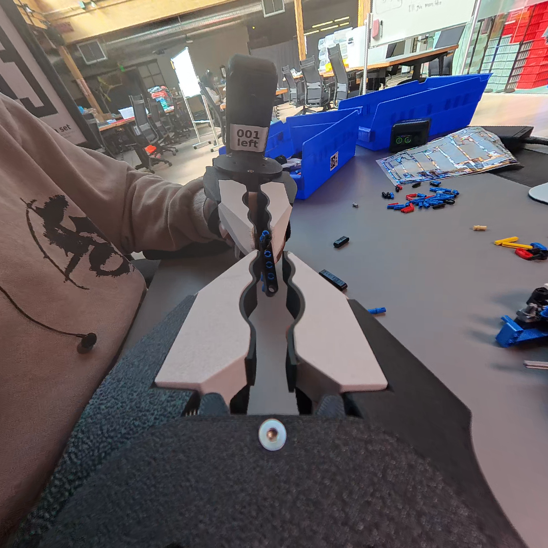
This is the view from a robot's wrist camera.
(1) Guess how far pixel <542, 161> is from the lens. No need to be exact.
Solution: 38 cm.
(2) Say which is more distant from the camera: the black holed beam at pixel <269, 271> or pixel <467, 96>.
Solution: Pixel <467, 96>.
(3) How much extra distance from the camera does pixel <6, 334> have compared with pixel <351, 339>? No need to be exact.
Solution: 10 cm.
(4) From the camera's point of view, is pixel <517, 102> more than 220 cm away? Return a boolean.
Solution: True
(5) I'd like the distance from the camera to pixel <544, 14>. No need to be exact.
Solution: 309 cm.
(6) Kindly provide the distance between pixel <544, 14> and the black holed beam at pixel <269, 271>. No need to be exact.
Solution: 583 cm.
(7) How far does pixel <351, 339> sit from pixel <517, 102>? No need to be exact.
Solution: 502 cm.
